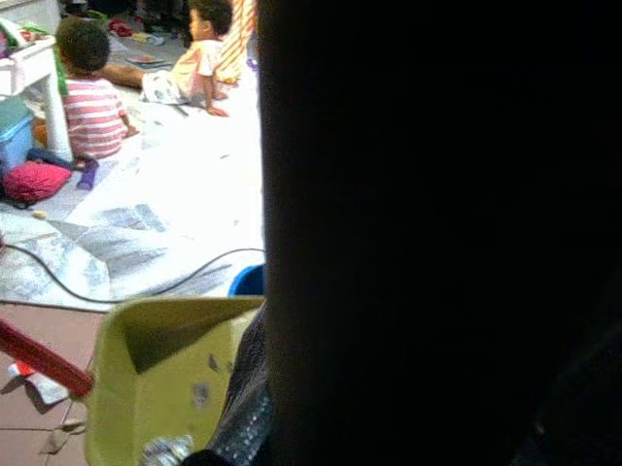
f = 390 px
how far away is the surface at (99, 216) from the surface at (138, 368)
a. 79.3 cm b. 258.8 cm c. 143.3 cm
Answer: a
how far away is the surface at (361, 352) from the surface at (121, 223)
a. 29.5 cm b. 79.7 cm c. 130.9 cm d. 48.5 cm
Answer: c
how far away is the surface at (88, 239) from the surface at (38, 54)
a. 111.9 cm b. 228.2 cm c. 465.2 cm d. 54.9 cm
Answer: d
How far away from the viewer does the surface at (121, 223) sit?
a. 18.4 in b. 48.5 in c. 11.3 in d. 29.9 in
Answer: b
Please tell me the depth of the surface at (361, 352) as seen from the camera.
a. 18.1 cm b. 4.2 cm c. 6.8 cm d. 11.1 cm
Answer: c
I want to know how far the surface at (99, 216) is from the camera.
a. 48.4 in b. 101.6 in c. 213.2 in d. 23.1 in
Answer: a
